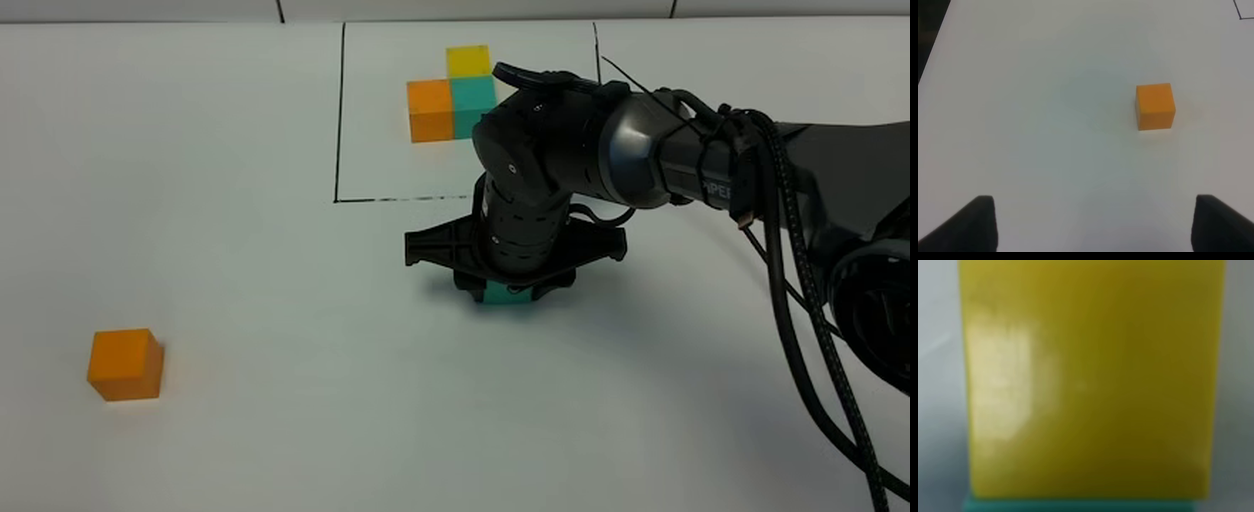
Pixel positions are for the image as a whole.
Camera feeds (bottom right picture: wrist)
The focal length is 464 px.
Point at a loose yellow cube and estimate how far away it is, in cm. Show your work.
Position in the image: (1090, 375)
Endpoints: (967, 379), (1215, 376)
Span in the image = sqrt((1215 - 967)**2 + (379 - 376)**2) = 248 px
Physical span ~ 4.6 cm
Distance from the camera = focal length * physical span / span in the image = 464 * 4.6 / 248 = 8.6 cm
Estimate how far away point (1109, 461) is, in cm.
8.9
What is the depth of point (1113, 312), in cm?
8.3
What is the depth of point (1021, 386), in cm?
8.7
